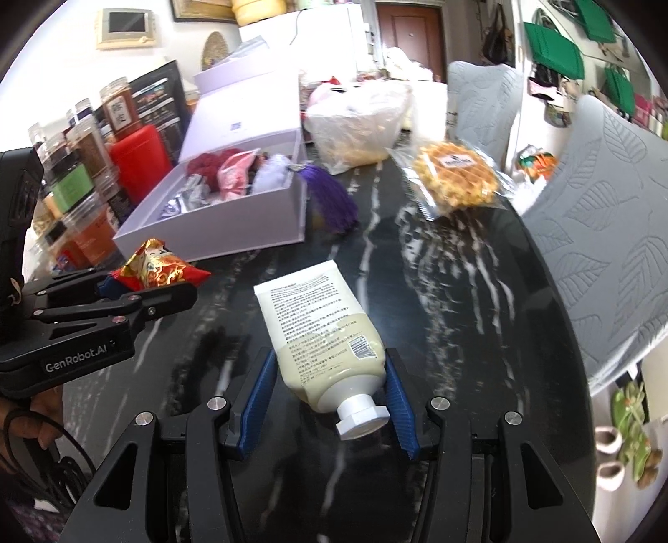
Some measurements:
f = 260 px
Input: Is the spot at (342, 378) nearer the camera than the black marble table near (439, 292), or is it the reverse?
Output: the spot at (342, 378)
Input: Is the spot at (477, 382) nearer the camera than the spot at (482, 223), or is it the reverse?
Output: the spot at (477, 382)
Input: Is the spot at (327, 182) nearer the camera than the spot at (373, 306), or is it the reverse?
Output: the spot at (373, 306)
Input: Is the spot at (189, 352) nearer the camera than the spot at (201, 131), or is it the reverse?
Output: the spot at (189, 352)
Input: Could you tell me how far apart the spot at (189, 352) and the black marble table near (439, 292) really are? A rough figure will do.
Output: 200 mm
